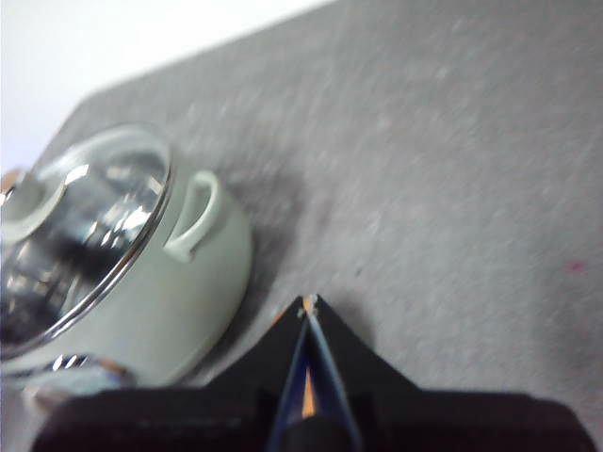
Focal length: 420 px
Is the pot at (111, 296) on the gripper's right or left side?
left

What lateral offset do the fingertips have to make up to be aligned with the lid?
205 mm to the left

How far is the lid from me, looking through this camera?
roughly 444 mm

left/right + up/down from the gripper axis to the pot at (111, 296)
135 mm to the left; 80 mm down

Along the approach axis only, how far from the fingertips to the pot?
roughly 141 mm

